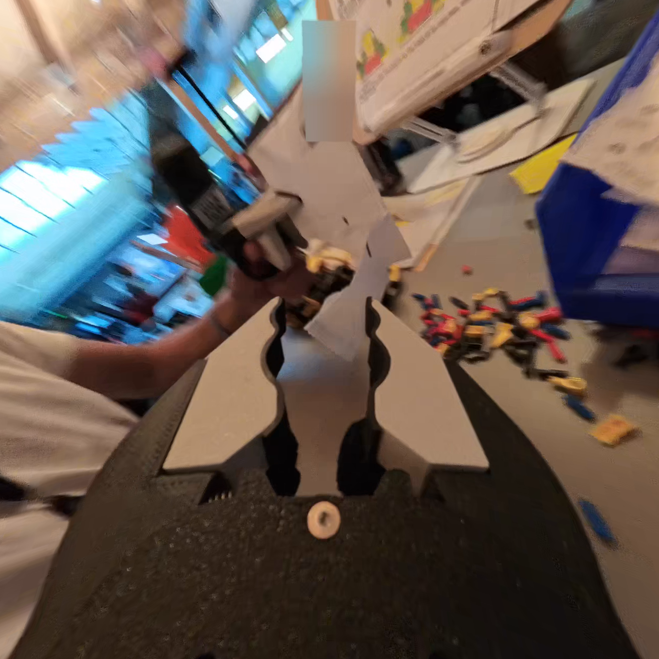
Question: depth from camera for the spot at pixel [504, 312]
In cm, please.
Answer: 23.2 cm

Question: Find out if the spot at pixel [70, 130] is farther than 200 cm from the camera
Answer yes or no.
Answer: yes

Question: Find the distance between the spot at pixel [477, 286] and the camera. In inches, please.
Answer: 10.6 in

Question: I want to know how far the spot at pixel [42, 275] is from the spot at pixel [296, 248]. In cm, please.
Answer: 657.4 cm

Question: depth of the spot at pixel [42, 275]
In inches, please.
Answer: 184.2 in

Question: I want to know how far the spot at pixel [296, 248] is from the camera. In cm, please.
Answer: 28.6 cm

